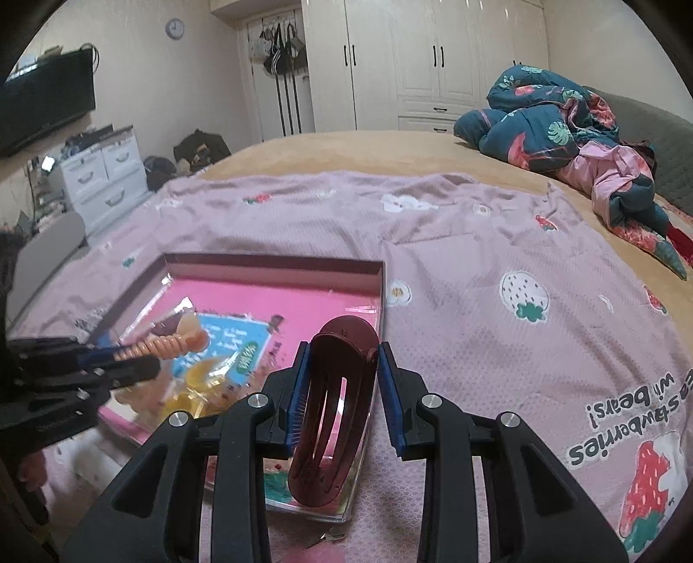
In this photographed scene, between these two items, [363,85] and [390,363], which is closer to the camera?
[390,363]

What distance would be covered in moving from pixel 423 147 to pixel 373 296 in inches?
37.05

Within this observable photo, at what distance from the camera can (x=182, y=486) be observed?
0.042 m

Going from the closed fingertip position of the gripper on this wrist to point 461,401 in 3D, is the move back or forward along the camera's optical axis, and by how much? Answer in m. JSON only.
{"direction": "forward", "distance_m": 0.040}

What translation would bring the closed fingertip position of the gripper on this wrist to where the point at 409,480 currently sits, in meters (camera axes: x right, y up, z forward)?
(0.041, -0.089, 0.004)

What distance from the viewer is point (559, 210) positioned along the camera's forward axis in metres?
0.394

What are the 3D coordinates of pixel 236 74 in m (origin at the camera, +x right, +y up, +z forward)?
(-1.279, 2.495, 2.217)

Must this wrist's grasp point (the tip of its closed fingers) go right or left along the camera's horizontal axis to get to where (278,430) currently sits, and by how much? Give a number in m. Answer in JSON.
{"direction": "left", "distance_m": 0.020}

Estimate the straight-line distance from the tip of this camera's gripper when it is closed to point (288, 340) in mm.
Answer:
120

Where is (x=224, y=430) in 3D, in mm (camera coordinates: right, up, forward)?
(-34, -41, 61)

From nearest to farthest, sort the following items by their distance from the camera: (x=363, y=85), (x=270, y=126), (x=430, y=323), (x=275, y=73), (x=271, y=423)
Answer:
(x=271, y=423), (x=430, y=323), (x=363, y=85), (x=275, y=73), (x=270, y=126)

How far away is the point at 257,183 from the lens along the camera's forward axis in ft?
1.883

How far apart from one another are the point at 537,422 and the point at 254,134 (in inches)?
143.66

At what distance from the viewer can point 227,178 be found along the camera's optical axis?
29.42 inches

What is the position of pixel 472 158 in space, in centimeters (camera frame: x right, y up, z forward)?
(47.4, 46.8, 82.3)

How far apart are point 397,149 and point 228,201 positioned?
27.06 inches

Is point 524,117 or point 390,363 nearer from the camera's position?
point 390,363

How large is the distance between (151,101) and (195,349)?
231.1 centimetres

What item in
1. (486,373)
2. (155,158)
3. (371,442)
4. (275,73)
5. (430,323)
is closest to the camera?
(371,442)

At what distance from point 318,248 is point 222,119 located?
2.883 metres

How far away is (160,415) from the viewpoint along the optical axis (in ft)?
0.507

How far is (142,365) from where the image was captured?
132 mm

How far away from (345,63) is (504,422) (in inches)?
105.88

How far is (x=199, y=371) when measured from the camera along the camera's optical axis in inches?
6.59

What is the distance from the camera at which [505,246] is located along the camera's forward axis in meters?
0.311

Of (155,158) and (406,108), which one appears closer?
(155,158)

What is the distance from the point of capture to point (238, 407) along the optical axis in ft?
0.237
